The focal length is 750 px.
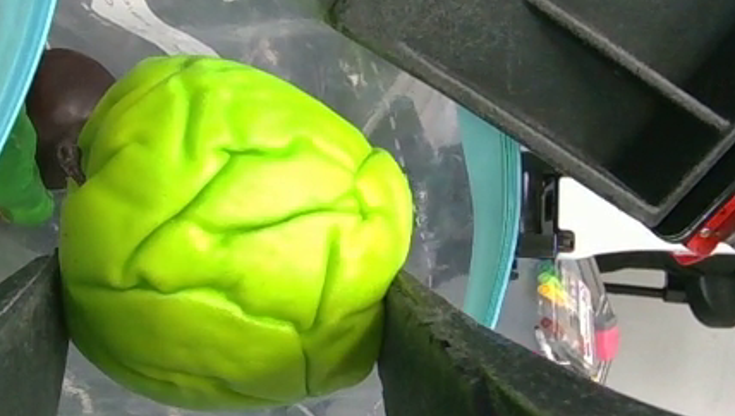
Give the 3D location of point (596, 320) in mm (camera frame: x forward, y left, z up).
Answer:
(962, -269, -135)

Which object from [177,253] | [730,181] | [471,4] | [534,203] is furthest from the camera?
[534,203]

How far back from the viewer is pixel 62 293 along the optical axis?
0.130 meters

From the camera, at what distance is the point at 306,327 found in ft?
0.392

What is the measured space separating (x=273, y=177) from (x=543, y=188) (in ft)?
1.268

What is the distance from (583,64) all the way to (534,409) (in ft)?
0.307

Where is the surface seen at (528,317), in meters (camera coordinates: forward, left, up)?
(0.826, -0.163, -0.114)

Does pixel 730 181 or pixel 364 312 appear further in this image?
pixel 730 181

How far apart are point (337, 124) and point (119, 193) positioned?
0.130ft

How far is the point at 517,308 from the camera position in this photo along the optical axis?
80.6 centimetres

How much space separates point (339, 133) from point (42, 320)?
0.060 meters

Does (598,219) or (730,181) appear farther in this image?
(598,219)

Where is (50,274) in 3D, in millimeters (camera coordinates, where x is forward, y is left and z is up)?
(126, 56, -12)

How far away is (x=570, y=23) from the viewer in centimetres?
14.6

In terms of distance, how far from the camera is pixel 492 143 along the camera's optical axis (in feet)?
0.571

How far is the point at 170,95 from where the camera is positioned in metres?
0.118

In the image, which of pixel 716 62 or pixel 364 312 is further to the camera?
pixel 716 62

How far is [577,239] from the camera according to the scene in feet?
1.603

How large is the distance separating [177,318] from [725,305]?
1.904 m

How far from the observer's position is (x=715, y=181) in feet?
0.534

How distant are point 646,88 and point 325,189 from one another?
3.09 inches

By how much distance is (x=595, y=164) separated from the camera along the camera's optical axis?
0.167m

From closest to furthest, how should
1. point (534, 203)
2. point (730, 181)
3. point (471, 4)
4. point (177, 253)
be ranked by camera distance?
point (177, 253)
point (471, 4)
point (730, 181)
point (534, 203)
